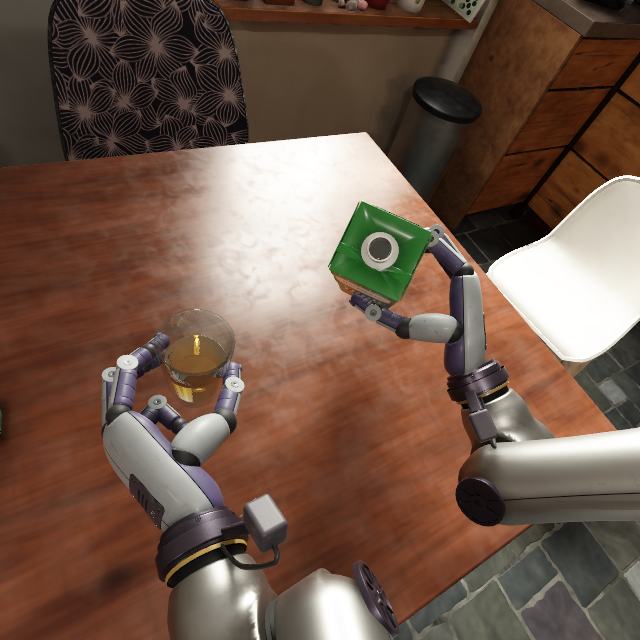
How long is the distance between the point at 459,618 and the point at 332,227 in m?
1.08

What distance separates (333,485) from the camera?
514 millimetres

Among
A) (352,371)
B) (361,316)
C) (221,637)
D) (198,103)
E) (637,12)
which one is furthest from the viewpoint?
(637,12)

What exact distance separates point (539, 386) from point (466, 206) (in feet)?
4.77

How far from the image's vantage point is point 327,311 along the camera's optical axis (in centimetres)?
66.1

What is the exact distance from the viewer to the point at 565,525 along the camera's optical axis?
1.36 metres

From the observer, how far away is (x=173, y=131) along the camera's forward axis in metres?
1.09

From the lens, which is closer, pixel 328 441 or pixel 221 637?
pixel 221 637

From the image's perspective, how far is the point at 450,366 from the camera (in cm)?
45.7

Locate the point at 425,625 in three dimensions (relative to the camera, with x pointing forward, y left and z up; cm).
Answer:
(111.4, -27.3, -79.0)

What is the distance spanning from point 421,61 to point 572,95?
59.3 cm

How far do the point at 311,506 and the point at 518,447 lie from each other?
240 millimetres

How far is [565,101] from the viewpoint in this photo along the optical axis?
1.64 m

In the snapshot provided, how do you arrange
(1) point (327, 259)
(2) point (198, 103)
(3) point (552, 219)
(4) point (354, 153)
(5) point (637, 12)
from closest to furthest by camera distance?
(1) point (327, 259)
(4) point (354, 153)
(2) point (198, 103)
(5) point (637, 12)
(3) point (552, 219)

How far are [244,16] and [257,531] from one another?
4.558 ft

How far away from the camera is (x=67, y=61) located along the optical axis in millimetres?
871

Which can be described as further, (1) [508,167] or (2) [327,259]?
(1) [508,167]

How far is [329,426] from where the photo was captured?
21.87 inches

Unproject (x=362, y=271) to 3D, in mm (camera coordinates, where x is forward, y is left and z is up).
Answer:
(371, -37, 42)

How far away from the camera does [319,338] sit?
62.9 cm

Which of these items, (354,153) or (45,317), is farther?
(354,153)

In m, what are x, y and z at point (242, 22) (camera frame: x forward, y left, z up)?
(1.318, 0.237, 0.910)

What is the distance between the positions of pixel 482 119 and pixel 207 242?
1.54m
